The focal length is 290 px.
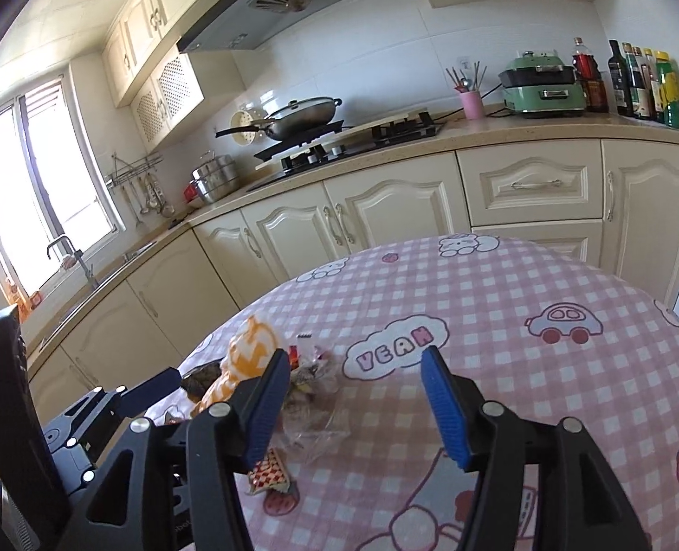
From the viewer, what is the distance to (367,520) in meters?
0.122

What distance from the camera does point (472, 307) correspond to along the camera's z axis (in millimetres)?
241

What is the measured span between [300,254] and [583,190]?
3.159ft

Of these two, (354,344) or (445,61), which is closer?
(354,344)

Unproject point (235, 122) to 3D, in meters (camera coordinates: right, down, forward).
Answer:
(-0.624, -0.907, 1.442)

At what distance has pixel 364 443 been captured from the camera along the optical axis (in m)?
0.173

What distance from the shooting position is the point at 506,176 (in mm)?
601

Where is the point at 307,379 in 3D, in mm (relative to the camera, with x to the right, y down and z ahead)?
(-24, 77, 202)

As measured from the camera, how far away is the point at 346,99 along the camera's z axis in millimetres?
1172

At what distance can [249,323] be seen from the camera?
0.585ft

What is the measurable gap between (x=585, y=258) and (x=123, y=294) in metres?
1.661

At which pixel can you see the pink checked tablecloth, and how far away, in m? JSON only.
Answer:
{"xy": [514, 296], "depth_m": 0.227}

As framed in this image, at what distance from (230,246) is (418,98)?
1061 mm

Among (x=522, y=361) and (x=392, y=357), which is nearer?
(x=522, y=361)

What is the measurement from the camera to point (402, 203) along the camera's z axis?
78.1 centimetres

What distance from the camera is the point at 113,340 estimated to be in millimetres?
893

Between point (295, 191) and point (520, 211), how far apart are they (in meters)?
0.687

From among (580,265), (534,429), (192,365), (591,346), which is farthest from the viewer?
(192,365)
